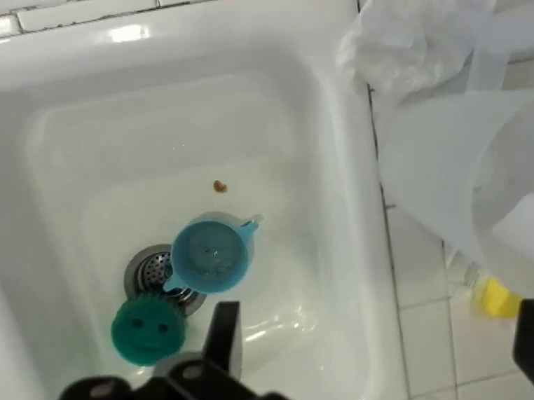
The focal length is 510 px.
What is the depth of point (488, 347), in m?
0.583
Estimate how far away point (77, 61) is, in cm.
42.7
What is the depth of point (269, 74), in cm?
56.7
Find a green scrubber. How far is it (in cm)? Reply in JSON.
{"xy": [147, 330], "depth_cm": 67.8}
